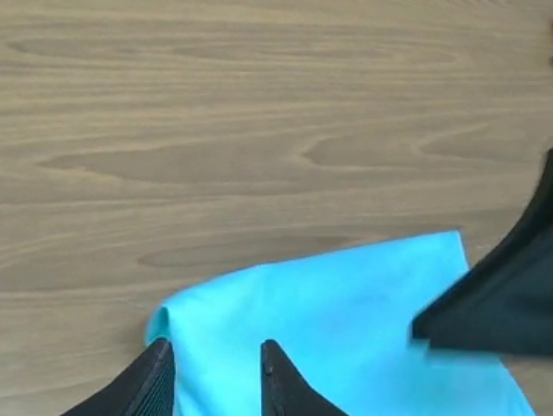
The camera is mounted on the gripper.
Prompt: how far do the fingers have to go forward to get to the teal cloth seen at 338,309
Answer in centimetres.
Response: 14.8 centimetres

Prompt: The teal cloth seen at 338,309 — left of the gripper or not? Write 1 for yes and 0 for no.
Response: 0

